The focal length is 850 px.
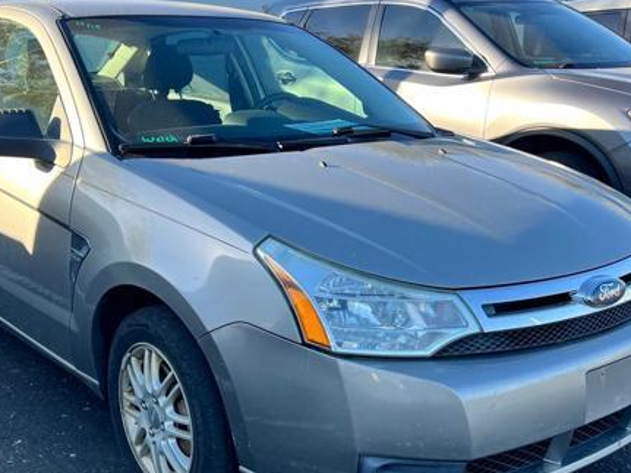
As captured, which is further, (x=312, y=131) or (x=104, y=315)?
(x=312, y=131)

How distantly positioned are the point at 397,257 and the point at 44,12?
80.8 inches

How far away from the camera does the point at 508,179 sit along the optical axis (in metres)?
3.17

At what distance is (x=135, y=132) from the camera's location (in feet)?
10.2

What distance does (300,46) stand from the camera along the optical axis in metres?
4.12

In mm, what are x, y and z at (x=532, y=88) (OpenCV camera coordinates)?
(1329, -907, 5381)

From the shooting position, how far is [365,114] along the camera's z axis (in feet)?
12.5

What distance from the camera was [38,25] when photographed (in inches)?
137

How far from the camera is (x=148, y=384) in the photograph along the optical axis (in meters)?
2.75

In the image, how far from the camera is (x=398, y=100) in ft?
13.4

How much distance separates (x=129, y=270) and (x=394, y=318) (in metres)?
0.89

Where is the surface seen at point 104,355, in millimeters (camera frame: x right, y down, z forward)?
(-744, 419, 2956)

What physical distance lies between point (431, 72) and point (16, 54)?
3.10 meters

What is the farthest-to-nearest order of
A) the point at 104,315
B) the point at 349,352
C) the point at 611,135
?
the point at 611,135 → the point at 104,315 → the point at 349,352

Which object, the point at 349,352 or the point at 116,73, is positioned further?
the point at 116,73

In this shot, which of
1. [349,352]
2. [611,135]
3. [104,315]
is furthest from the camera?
[611,135]

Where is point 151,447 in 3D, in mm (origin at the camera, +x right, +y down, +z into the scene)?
(-547, 705, 2794)

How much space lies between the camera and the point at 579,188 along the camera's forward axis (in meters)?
3.24

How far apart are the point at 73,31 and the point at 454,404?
2195 millimetres

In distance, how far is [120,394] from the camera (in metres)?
2.89

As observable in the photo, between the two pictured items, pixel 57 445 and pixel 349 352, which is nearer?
pixel 349 352

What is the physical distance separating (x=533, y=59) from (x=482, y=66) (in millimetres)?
357

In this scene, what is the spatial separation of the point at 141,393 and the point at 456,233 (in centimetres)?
115
